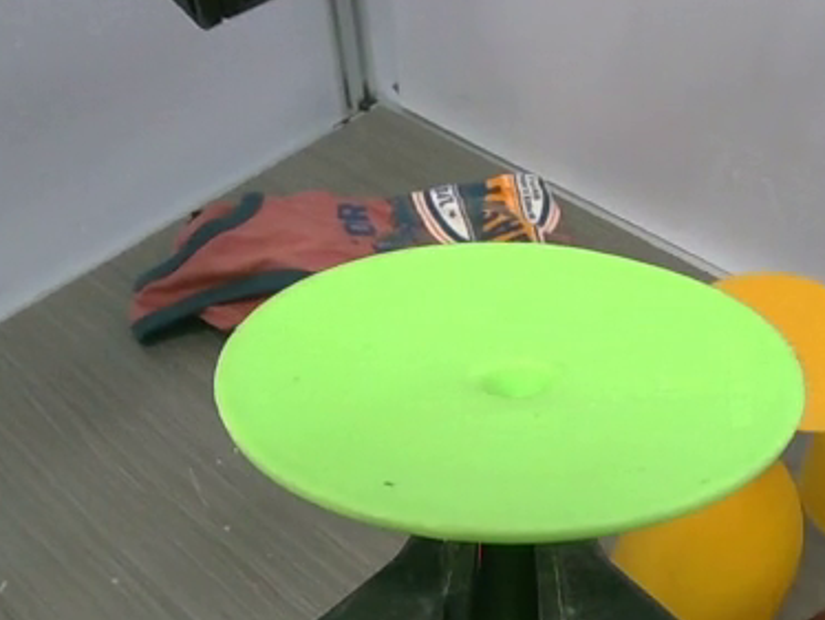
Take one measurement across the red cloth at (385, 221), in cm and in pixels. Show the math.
Physical size: about 34.7 cm
Endpoints: (135, 291), (539, 179)
Size in pixels = sqrt((539 - 135)^2 + (291 - 179)^2) = 419 px
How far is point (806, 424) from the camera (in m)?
0.276
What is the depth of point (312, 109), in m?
0.895
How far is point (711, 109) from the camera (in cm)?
65.8
